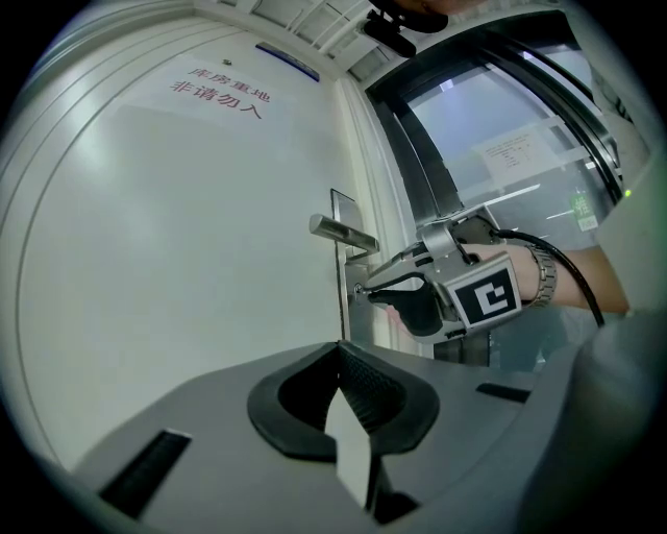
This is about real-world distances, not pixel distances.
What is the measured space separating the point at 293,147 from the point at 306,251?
20.2cm

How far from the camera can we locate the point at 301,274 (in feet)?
0.687

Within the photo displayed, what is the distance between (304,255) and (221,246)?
0.353 ft

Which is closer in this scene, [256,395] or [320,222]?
[256,395]

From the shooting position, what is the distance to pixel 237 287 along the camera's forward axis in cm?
15.1

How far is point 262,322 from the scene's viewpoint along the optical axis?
0.161 metres

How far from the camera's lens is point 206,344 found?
117 mm

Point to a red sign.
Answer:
(216,92)

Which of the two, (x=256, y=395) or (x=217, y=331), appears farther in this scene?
(x=217, y=331)

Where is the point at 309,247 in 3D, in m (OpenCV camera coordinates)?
(-0.036, -0.027, 0.227)

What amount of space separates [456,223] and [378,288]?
12.8 cm

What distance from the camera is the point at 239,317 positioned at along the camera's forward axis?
0.145 m

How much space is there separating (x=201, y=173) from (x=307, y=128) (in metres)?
0.265

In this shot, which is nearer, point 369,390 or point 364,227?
point 369,390

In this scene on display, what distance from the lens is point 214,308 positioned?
131 mm

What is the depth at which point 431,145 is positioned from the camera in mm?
583

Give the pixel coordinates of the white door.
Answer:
(156, 304)

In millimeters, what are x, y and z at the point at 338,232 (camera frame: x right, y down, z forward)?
(5, -39, 177)

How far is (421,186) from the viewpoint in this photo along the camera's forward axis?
0.581 m
